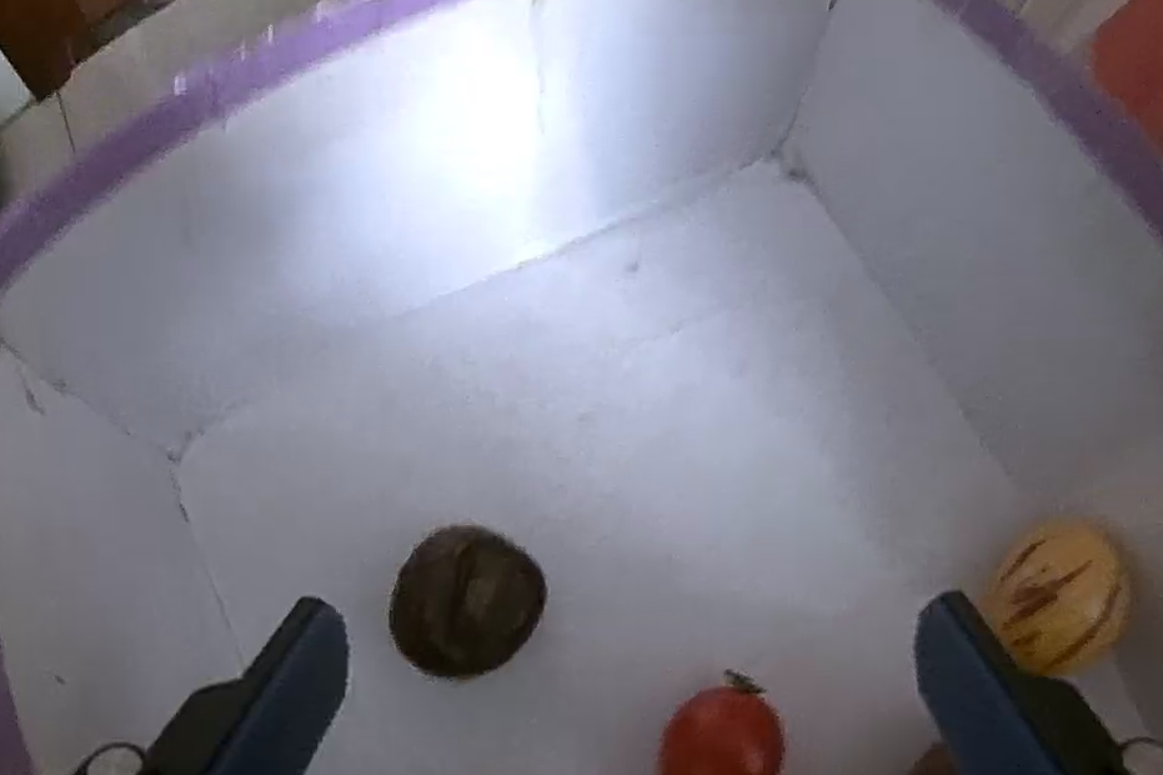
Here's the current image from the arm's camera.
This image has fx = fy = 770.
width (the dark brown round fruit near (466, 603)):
4 centimeters.
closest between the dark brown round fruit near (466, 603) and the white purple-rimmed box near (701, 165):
The dark brown round fruit.
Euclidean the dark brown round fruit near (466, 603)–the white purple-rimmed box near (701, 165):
16 centimeters.
